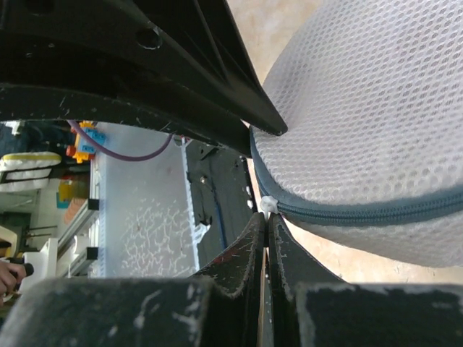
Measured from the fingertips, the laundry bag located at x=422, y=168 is 2.8 inches away.
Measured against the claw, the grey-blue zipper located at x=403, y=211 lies right.
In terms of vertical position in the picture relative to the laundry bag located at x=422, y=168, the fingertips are further down.
